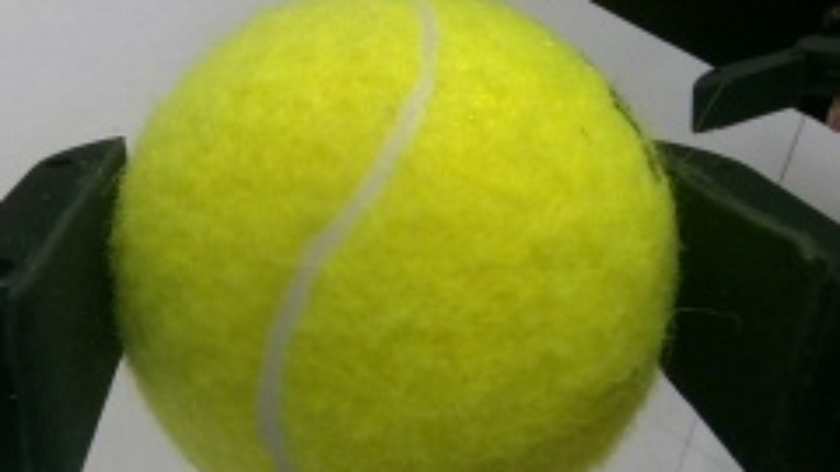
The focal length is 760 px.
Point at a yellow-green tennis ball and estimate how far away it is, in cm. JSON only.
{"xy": [397, 239], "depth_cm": 7.4}
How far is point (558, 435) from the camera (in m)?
0.081
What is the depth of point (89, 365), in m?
0.091
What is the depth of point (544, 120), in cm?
7.9
